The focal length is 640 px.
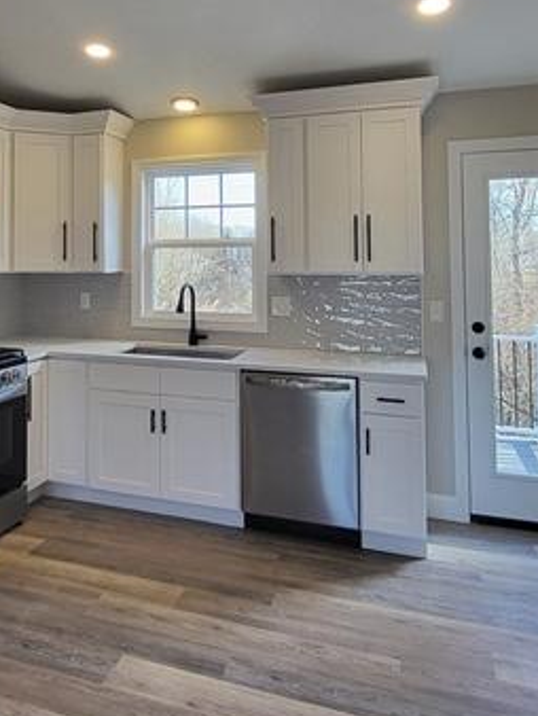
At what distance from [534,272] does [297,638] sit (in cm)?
235

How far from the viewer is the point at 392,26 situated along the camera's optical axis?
122 inches

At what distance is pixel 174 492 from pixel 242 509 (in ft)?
1.29

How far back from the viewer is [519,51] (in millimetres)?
3360

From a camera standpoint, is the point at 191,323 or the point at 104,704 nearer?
the point at 104,704

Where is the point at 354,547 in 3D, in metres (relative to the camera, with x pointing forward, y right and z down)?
(3.75, 0.39, 0.93)

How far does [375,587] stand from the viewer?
10.9 ft

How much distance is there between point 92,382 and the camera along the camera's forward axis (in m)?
3.82

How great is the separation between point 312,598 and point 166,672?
0.84m

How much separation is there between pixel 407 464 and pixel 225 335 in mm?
1391

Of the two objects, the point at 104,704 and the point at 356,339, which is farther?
the point at 356,339

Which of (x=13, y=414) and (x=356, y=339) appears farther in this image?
(x=356, y=339)

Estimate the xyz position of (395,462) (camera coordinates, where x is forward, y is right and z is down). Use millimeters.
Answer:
(3581, 587, 472)

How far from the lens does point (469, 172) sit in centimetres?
387

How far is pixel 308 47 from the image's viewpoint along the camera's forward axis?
3307 mm

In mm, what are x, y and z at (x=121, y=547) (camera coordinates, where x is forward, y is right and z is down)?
(3486, -799, 941)

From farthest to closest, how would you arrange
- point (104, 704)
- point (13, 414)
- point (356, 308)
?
point (356, 308), point (13, 414), point (104, 704)

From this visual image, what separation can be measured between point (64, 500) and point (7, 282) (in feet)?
5.04

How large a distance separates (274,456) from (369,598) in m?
0.81

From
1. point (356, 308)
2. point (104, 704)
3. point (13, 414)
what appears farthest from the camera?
point (356, 308)

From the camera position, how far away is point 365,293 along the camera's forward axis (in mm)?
4080

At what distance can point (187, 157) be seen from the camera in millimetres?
4172

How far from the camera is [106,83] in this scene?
3681mm
